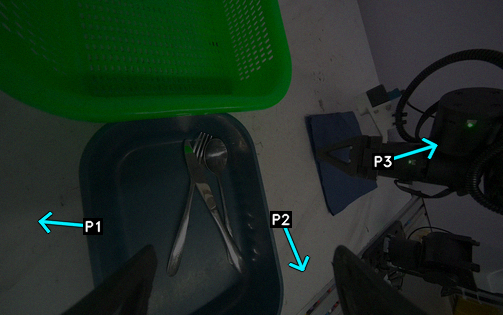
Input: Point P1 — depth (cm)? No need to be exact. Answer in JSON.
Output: {"answer_cm": 16}
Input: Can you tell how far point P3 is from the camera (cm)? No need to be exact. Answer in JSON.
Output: {"answer_cm": 24}
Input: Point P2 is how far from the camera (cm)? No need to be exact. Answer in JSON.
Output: {"answer_cm": 31}
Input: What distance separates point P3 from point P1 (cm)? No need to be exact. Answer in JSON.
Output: {"answer_cm": 46}
